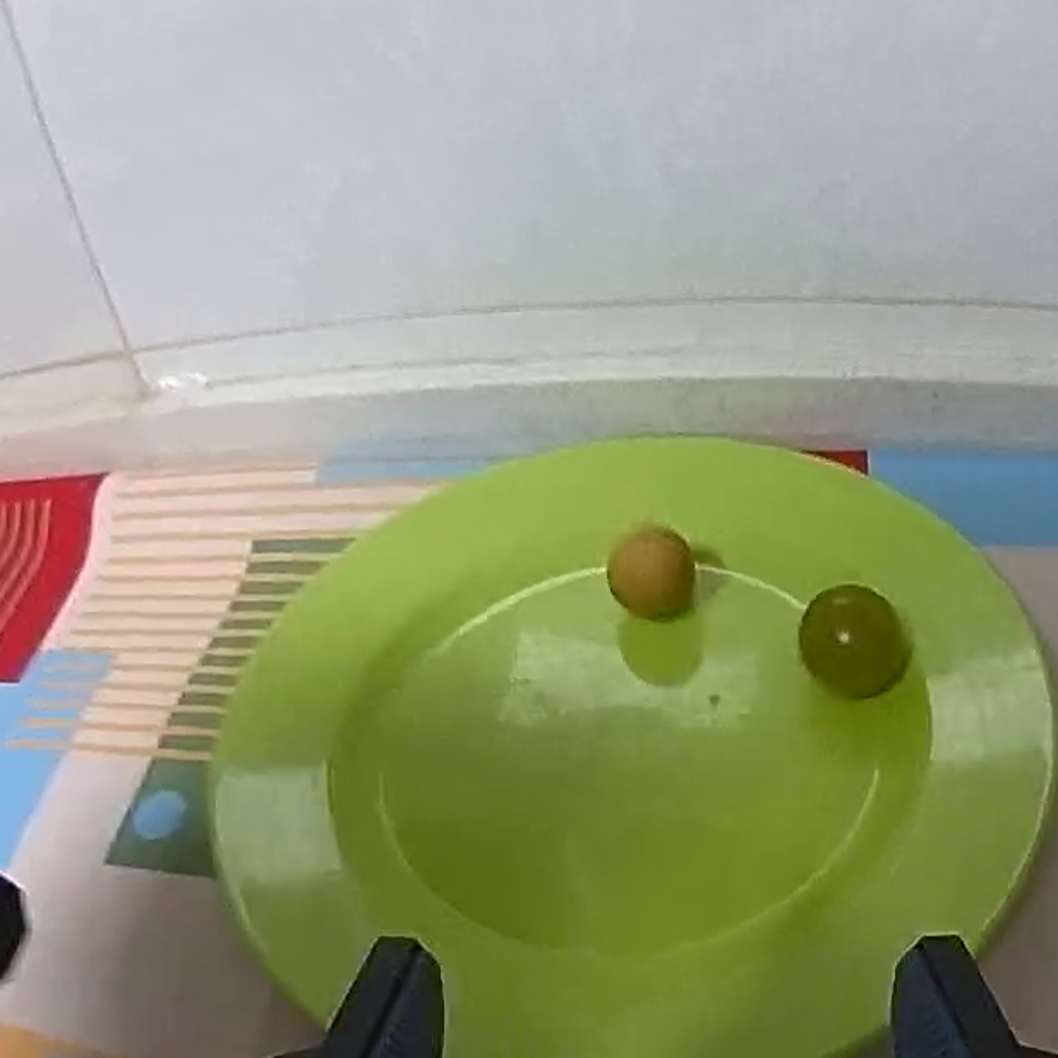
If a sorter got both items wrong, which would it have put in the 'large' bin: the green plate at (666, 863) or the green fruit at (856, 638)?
the green fruit

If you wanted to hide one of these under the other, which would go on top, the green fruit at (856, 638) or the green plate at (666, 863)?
the green plate

